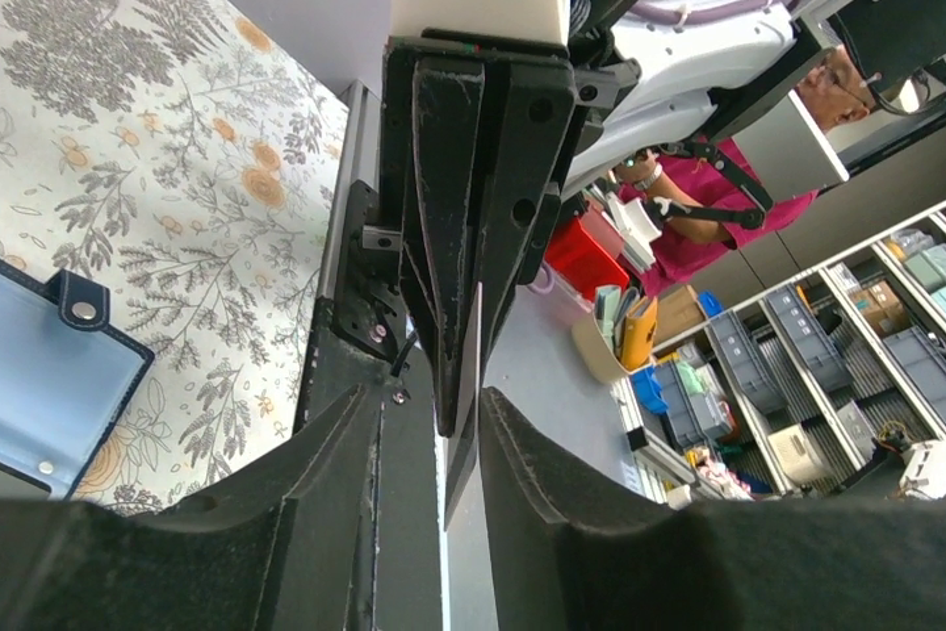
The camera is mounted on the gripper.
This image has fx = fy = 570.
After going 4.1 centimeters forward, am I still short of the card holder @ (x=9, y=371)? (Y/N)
Y
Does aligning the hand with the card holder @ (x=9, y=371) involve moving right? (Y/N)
N
